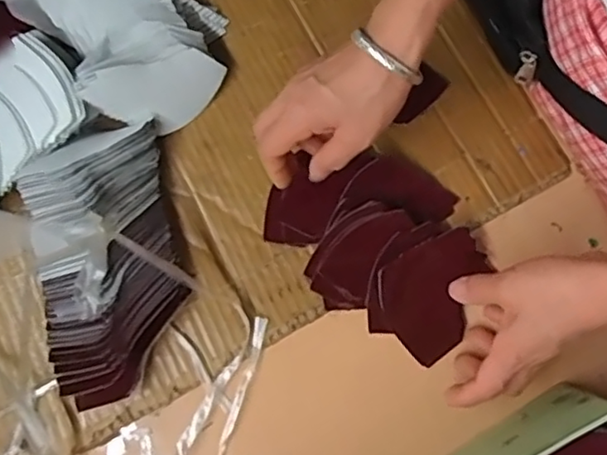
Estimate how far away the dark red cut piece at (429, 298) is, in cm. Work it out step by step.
Edge pixels: (470, 232), (396, 338)
True span ≈ 9.8 cm
Apparent span = sqrt((470 - 396)^2 + (338 - 232)^2) = 129 px
Focal length ≈ 610 px
Depth = focal length * true span / apparent span = 610 * 9.8 / 129 = 46.3 cm
